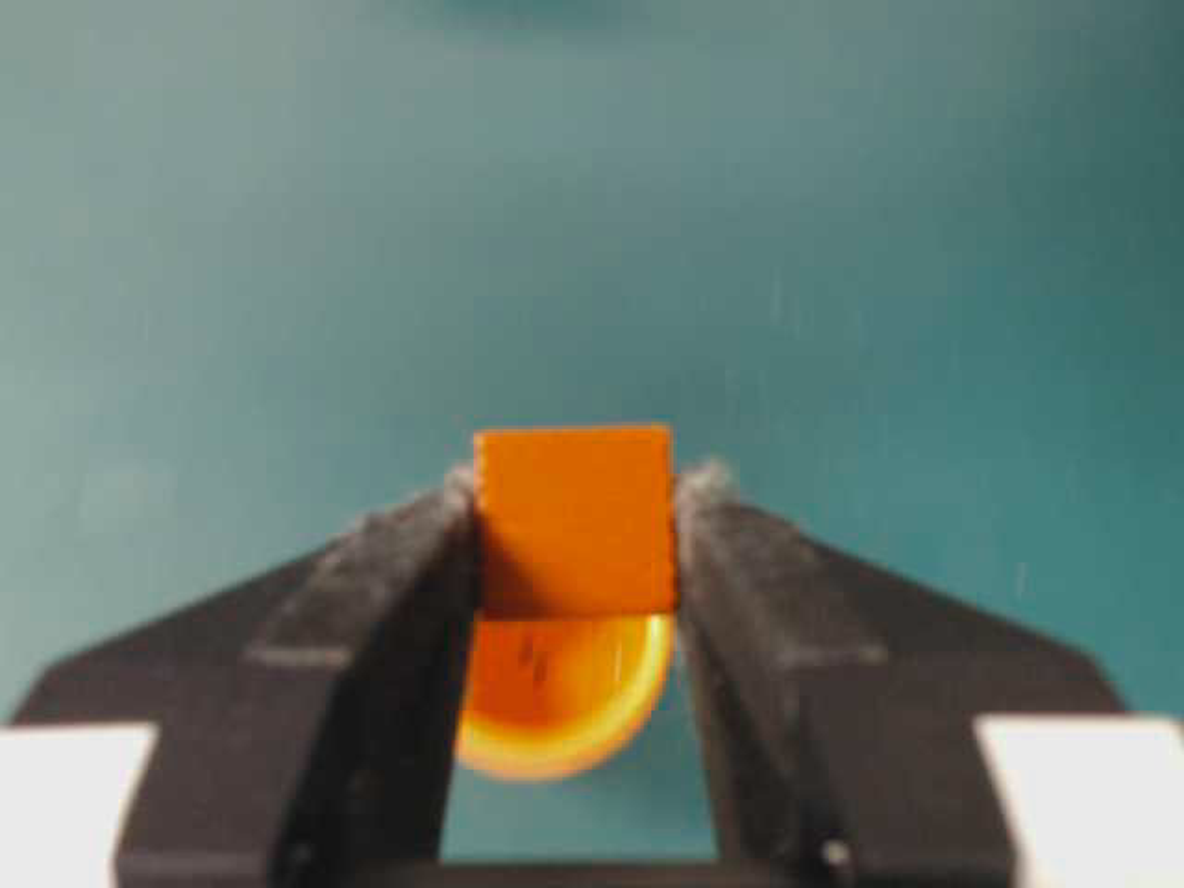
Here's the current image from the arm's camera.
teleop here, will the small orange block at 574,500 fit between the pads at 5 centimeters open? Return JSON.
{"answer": true}
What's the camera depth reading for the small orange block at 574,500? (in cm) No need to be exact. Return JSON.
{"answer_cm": 15}
